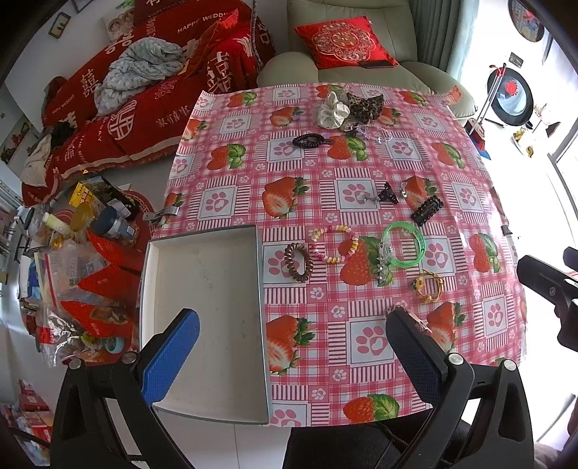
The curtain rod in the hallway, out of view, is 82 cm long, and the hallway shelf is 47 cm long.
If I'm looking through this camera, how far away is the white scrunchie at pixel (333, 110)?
42.0 cm
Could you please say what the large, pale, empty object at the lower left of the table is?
A white tray
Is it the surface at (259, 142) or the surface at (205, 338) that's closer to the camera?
the surface at (205, 338)
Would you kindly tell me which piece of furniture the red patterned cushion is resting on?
The pale green armchair
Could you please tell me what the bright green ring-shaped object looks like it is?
A green hoop or bangle
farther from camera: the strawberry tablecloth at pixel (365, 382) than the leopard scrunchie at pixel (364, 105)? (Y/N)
N
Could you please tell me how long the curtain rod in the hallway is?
The curtain rod in the hallway is 82 cm long.
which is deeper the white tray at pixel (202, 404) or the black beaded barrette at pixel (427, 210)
the black beaded barrette
